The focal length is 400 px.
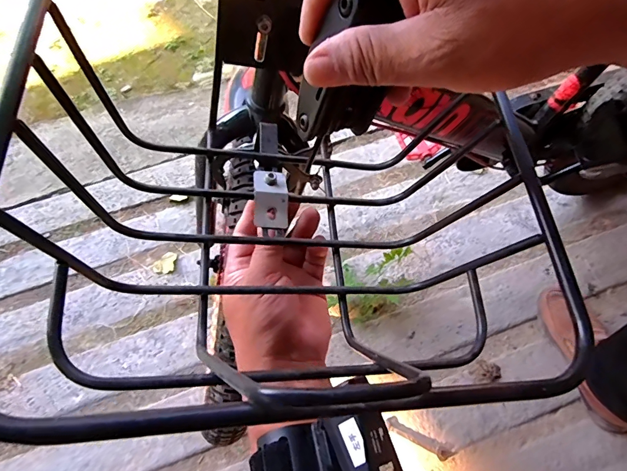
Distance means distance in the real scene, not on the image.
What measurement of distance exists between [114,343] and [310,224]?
27.09 inches

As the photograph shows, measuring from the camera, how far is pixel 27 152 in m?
1.161

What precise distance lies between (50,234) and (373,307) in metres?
0.805

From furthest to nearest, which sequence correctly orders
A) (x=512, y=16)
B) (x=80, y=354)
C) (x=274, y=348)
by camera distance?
(x=80, y=354), (x=274, y=348), (x=512, y=16)

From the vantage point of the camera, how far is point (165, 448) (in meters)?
0.716

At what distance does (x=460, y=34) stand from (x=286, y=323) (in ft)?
0.694

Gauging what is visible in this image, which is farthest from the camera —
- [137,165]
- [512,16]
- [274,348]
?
[137,165]

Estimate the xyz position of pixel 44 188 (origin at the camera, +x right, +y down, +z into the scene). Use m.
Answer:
(-0.710, -0.125, 1.048)

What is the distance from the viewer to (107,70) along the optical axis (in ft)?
4.584

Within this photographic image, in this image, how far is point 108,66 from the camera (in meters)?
1.411

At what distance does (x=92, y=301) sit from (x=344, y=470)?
83.2 centimetres

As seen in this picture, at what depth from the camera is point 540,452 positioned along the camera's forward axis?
0.667 metres

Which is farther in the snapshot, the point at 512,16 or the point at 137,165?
the point at 137,165

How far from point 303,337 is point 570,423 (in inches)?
26.06

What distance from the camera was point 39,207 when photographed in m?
1.021

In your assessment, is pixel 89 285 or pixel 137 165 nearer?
pixel 89 285

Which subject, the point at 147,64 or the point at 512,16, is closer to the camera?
the point at 512,16

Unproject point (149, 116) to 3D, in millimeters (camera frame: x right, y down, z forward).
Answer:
(-505, -367, 1223)

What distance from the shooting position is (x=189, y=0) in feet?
5.220

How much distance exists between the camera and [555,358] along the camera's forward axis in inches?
29.43

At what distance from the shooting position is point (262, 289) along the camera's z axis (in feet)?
0.877

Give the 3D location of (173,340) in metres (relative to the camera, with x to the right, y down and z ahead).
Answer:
(-0.292, 0.220, 0.830)

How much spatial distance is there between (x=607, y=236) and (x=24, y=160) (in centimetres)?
150.3
